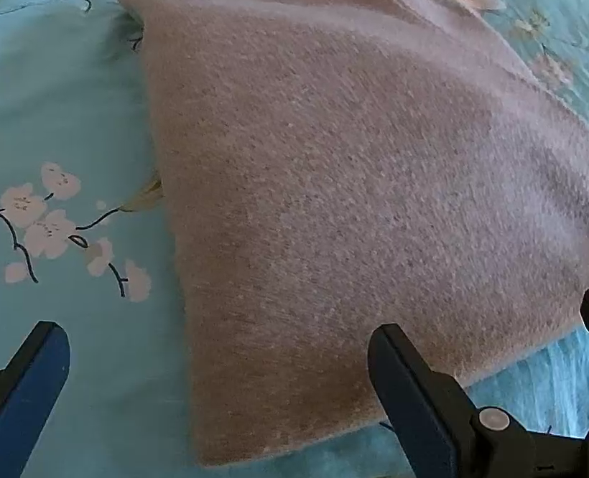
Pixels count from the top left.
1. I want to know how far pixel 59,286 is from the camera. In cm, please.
16.5 centimetres
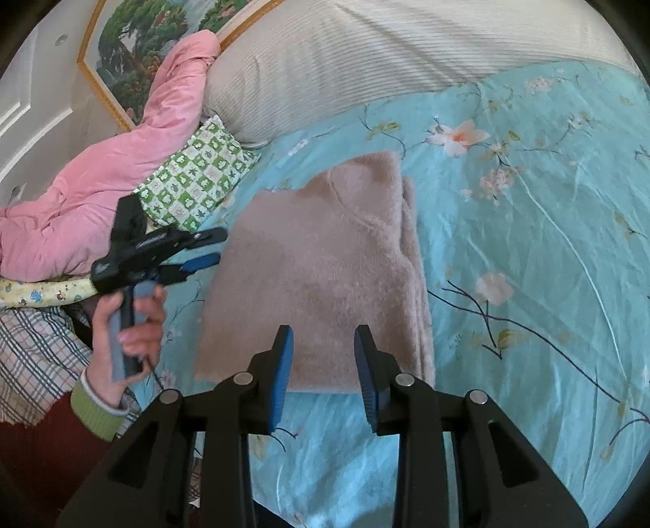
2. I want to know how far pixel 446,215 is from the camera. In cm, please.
22.8 centimetres
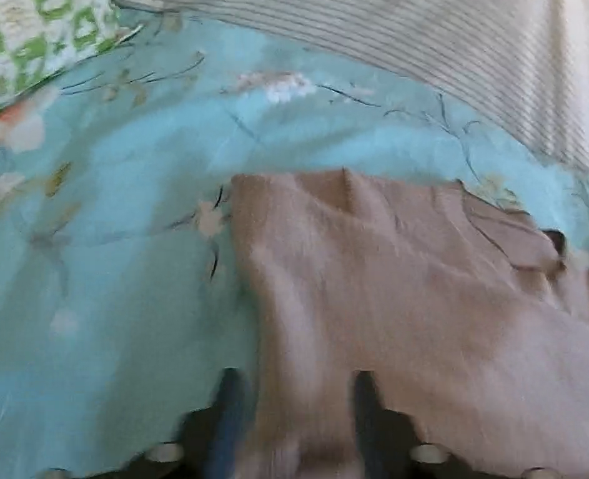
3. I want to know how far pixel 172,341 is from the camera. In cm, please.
17.3 centimetres
